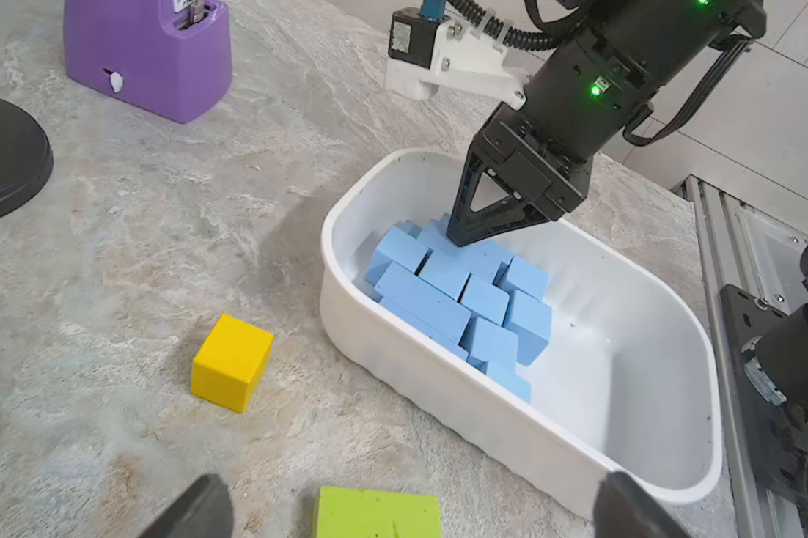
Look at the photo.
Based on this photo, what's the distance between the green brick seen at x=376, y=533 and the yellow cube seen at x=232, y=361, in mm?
99

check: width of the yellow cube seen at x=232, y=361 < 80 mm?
Yep

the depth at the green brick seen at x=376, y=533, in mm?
219

